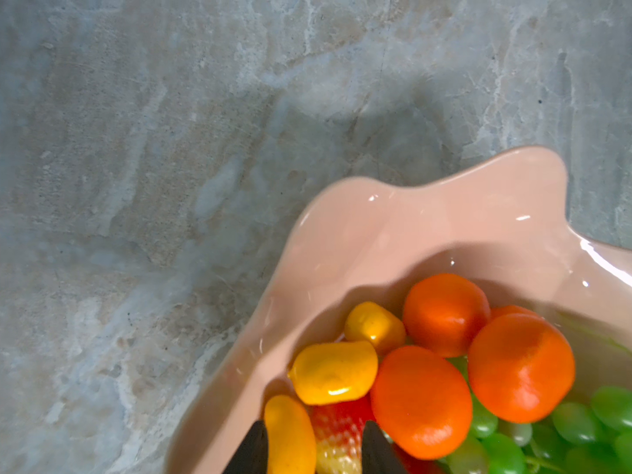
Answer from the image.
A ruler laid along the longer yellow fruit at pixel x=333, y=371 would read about 0.040 m.
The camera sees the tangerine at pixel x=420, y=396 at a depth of 0.124 m.
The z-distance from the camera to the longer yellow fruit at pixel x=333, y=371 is 0.127 m.
